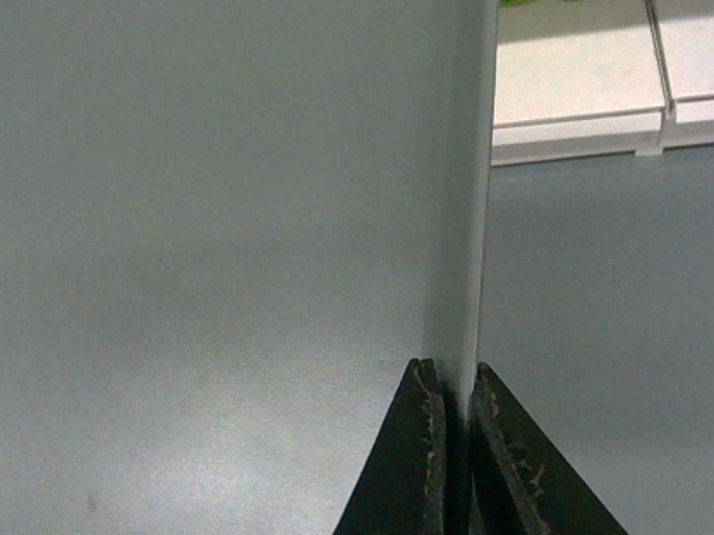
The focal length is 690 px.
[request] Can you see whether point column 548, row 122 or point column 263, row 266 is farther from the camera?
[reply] Between point column 548, row 122 and point column 263, row 266, the more distant from the lens is point column 548, row 122.
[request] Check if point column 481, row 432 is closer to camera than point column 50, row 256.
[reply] Yep
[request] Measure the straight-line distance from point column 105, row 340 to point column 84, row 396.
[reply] Point column 105, row 340 and point column 84, row 396 are 0.010 metres apart.
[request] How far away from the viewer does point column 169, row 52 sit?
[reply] Relative to the camera, point column 169, row 52 sits at a depth of 0.136 metres.
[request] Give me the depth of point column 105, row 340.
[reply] The distance from the camera to point column 105, row 340 is 0.121 metres.
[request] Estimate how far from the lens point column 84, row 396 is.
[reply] In this image, the depth of point column 84, row 396 is roughly 0.119 metres.
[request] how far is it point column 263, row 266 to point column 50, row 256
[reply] The real-world distance between point column 263, row 266 and point column 50, row 256 is approximately 0.042 metres.
